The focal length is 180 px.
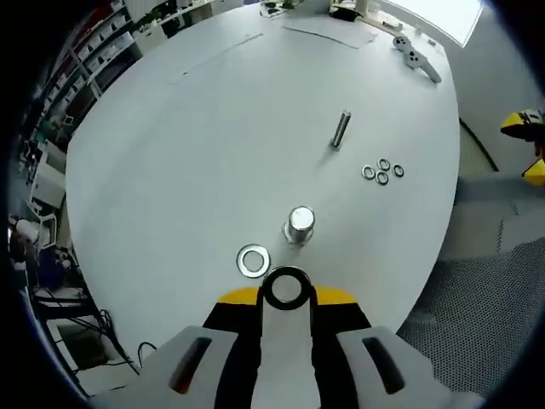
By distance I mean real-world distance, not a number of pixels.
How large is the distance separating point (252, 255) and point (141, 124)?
33.4cm

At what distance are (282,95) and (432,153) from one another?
26.4 centimetres

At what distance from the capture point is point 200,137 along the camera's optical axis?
22.5 centimetres

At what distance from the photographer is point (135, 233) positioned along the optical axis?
0.191 m

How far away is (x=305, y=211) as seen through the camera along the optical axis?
0.416 ft

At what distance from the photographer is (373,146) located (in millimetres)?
214

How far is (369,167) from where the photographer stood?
8.11 inches

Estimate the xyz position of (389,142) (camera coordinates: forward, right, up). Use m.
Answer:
(0.216, 0.153, 0.093)

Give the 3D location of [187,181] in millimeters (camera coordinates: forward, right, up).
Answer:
(207, -123, 33)

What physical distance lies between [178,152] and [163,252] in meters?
0.141

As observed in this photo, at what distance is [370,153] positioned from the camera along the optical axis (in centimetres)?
21.1

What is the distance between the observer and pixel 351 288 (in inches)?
6.74

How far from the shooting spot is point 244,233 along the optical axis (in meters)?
0.189

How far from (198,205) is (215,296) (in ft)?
0.353

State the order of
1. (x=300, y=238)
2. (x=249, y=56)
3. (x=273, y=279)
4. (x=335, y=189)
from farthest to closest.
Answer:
1. (x=249, y=56)
2. (x=335, y=189)
3. (x=300, y=238)
4. (x=273, y=279)

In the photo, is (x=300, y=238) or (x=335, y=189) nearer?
(x=300, y=238)

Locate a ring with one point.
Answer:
(285,287)

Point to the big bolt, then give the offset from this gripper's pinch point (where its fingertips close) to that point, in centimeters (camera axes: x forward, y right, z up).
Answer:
(299, 224), offset (0.0, 1.4, 3.9)

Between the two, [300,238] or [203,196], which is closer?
[300,238]
